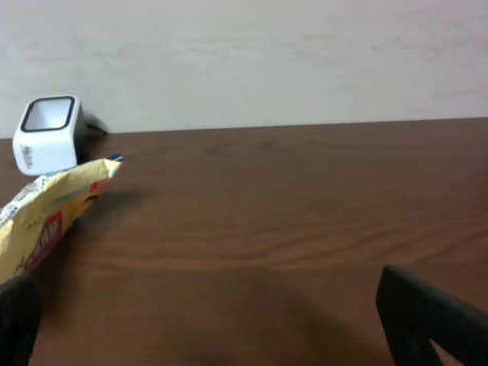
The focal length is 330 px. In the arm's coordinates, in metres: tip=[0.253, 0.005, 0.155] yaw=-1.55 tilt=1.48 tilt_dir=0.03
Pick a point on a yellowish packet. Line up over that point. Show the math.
Yellowish packet: pixel (6, 245)
Where the gripper would land: below the image
Offset right in the image ≈ -0.152 m
Offset up in the image ≈ 0.121 m
Image right, in the arm's axes = (cos(yaw), sin(yaw)) = (cos(-1.55), sin(-1.55)) = (0.021, -1.000)
Image up, in the arm's axes = (-sin(yaw), cos(yaw)) = (1.000, 0.021)
Move = offset right × image right + offset up × image up = -0.152 × (0.021, -1.000) + 0.121 × (1.000, 0.021) = (0.118, 0.155) m
Goal = tip + move = (0.253, 0.005) + (0.118, 0.155) = (0.371, 0.160) m
Length of the move = √(0.118² + 0.155²) = 0.195 m
Lined up to begin with (within 0.02 m)? 0.195 ≥ 0.02, so no
